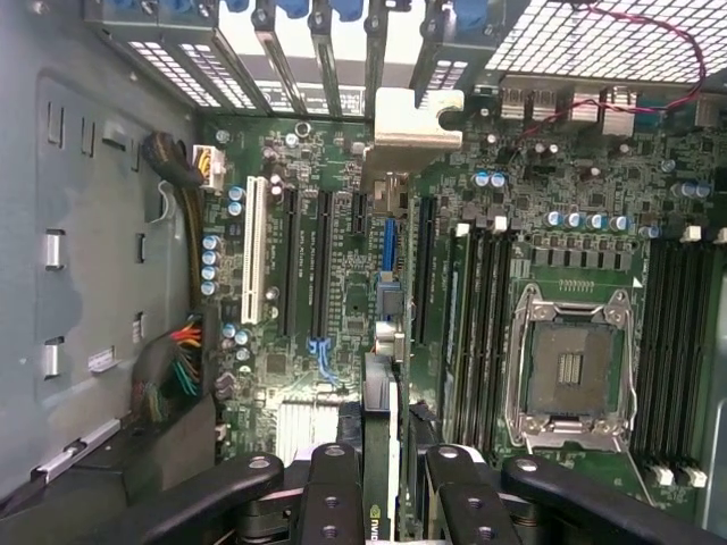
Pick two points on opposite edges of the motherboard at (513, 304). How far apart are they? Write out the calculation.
Real size: about 31.5 cm
Edges: (202, 275), (715, 323)
Size in the image = sqrt((715 - 202)^2 + (323 - 275)^2) = 515 px
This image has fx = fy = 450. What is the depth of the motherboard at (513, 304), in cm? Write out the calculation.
Depth = focal length * real size / size in the image = 450 * 31.5 / 515 = 27.5 cm
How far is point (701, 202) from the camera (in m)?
0.271
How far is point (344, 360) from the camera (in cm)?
27.4
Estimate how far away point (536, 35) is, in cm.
19.0
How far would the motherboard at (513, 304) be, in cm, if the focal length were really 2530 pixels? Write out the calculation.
Depth = focal length * real size / size in the image = 2530 * 31.5 / 515 = 154.7 cm
